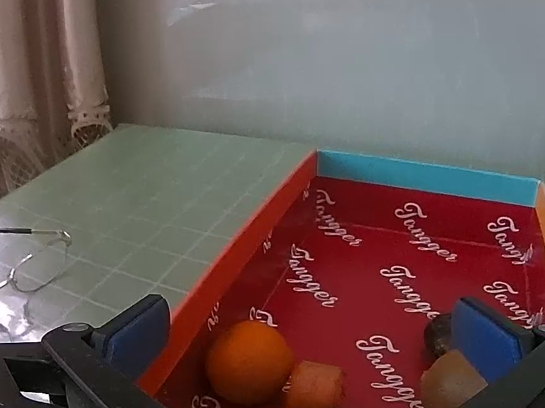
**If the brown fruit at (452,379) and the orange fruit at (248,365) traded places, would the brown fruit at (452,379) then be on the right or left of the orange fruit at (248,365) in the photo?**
left

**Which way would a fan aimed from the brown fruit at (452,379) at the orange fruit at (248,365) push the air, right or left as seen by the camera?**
left

